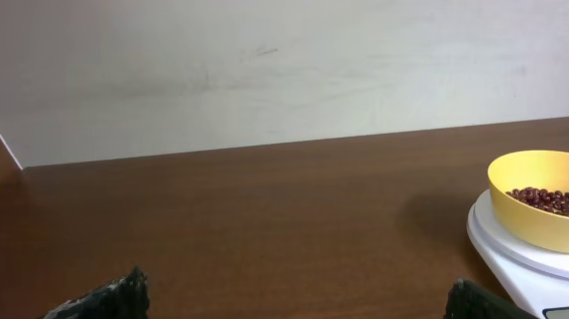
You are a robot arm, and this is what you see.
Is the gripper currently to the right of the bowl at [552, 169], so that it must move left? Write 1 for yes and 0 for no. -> 0
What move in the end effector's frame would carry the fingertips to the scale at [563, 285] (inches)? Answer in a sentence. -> The TCP reaches the scale at [563, 285] after a tool-frame translation of 8.4 in right, 4.8 in down and 5.0 in forward.
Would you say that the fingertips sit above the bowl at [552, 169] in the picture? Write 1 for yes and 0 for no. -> 0.
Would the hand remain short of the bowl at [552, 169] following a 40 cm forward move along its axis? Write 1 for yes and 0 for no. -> 0
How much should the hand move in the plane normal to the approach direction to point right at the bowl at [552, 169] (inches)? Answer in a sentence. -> The alignment correction needed for the bowl at [552, 169] in the gripper frame is 10.2 in right and 2.6 in down.
